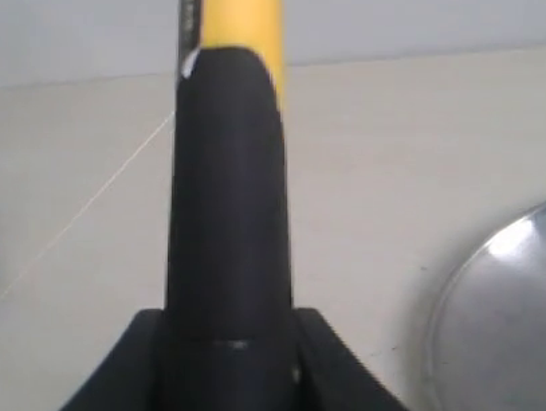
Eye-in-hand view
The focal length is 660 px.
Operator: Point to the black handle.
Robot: (231,210)
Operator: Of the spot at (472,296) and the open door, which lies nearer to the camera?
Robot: I don't see any open door in this image.
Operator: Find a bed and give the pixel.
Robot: I'd need a view that shows the bed, and this one doesn't.
